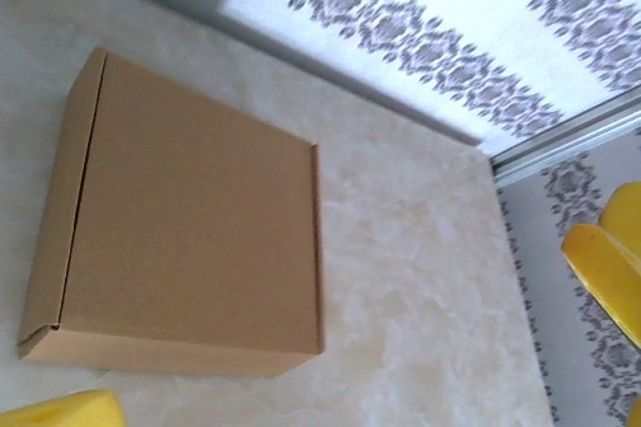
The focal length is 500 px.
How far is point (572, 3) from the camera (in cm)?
47.0
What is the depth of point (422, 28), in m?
0.473
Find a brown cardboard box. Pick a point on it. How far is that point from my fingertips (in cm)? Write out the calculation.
Where the fingertips would meet: at (374, 420), depth ~ 9.4 cm
Brown cardboard box: at (179, 259), depth ~ 25.8 cm
Forward = object depth - fingertip depth = 25.8 - 9.4 = 16.4 cm
Right of the fingertips ~ -9.9 cm
Down from the fingertips ~ -2.3 cm
Distance = sqrt(forward**2 + right**2 + down**2) = sqrt(16.4**2 + (-9.9)**2 + (-2.3)**2) = 19.3 cm
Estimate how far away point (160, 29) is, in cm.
36.2
